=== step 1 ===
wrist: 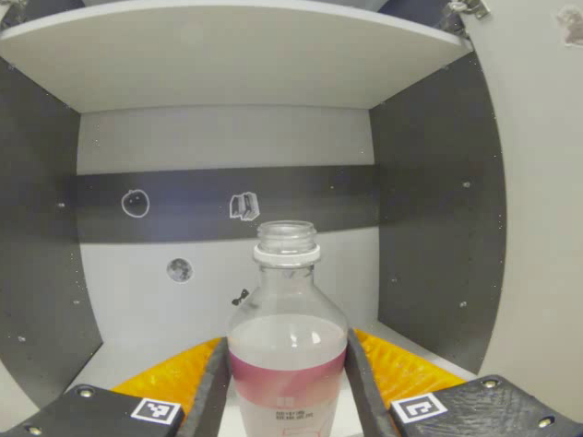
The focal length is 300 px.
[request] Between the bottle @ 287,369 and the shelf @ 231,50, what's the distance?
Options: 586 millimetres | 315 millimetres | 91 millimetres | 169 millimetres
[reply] 315 millimetres
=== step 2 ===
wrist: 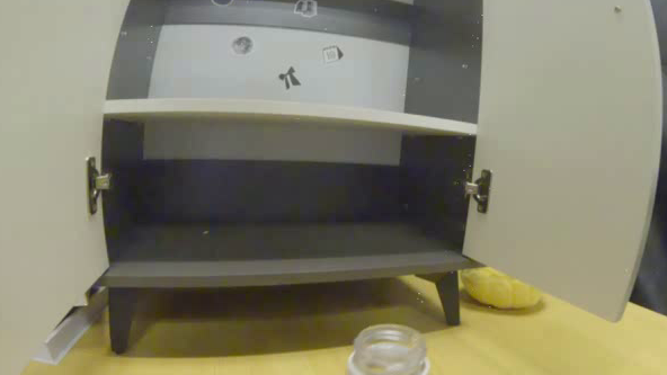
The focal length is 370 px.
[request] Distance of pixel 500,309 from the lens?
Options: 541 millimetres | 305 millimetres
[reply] 541 millimetres
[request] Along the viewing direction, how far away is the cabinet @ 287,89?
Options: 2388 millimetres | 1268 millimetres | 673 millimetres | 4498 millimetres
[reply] 673 millimetres
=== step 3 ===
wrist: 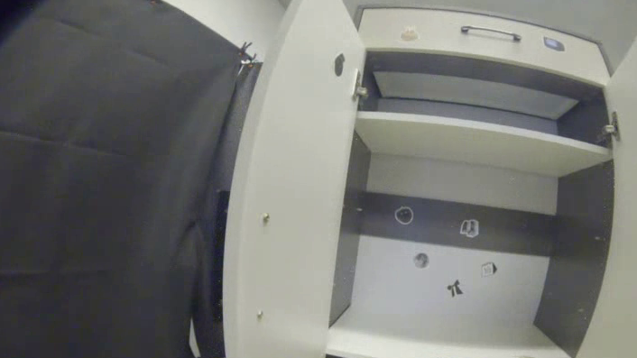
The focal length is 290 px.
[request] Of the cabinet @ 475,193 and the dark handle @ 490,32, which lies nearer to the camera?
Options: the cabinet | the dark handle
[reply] the dark handle
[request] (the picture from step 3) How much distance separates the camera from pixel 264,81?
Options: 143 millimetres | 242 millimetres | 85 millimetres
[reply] 242 millimetres
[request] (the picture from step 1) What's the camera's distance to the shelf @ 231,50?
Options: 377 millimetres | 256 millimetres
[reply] 256 millimetres
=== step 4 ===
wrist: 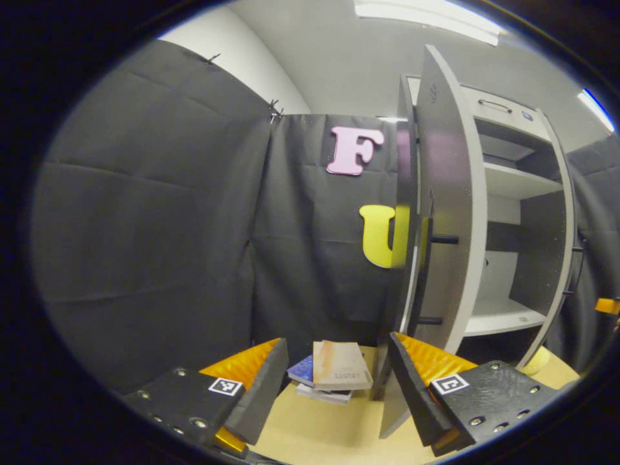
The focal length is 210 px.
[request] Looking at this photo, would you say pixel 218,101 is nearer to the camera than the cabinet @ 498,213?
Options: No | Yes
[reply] No
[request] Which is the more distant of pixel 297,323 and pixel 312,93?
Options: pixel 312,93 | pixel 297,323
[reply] pixel 312,93
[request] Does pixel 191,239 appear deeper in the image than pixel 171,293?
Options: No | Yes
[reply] Yes
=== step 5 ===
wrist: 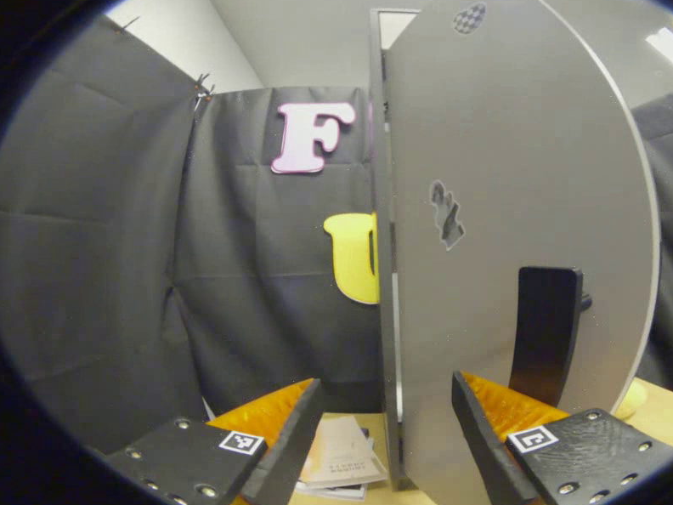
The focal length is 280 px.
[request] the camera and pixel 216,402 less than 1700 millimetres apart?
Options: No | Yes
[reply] Yes
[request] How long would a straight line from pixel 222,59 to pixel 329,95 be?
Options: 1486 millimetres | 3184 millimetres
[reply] 1486 millimetres
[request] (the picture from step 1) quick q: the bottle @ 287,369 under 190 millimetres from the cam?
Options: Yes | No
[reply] Yes
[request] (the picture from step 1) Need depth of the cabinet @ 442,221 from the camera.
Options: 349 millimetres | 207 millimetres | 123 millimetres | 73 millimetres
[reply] 349 millimetres
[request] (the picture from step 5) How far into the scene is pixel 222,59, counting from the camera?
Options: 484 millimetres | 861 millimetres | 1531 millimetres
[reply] 1531 millimetres
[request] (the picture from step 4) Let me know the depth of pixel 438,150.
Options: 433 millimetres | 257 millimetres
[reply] 257 millimetres
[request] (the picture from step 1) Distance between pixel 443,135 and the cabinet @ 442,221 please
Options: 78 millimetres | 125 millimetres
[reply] 125 millimetres
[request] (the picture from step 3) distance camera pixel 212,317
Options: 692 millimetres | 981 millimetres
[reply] 981 millimetres
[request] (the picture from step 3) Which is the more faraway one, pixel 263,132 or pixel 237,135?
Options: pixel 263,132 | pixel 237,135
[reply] pixel 237,135
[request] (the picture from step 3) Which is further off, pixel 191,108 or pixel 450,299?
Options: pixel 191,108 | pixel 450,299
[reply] pixel 191,108
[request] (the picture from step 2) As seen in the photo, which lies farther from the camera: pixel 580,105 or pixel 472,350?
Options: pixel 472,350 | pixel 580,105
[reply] pixel 472,350
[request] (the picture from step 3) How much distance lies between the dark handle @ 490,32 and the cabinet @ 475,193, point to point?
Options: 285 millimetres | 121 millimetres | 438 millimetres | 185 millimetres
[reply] 438 millimetres
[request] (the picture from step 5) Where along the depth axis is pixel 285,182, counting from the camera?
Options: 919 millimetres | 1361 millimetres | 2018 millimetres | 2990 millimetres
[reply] 919 millimetres
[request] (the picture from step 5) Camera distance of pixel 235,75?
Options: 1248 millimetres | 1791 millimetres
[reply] 1791 millimetres
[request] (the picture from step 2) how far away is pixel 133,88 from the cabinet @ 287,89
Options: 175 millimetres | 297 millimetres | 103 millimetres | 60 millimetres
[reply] 297 millimetres
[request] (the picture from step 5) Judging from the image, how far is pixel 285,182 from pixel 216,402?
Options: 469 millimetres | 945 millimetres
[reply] 945 millimetres
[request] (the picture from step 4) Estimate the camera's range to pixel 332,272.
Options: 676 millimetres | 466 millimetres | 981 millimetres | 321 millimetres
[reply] 981 millimetres
